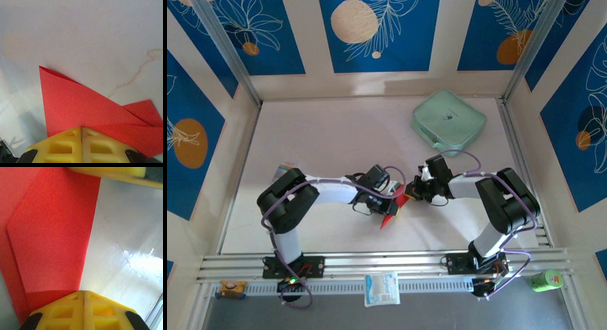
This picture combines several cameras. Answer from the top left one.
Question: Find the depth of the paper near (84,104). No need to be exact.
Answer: ~8 cm

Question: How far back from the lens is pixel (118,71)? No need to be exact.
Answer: ~6 cm

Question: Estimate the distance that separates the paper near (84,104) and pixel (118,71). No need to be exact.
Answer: ~3 cm

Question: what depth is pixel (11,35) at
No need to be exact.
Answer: ~13 cm

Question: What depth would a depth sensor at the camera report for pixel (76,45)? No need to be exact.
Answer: ~7 cm

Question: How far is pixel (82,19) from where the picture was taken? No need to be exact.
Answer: ~7 cm

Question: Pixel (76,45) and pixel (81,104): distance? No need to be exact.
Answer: ~3 cm

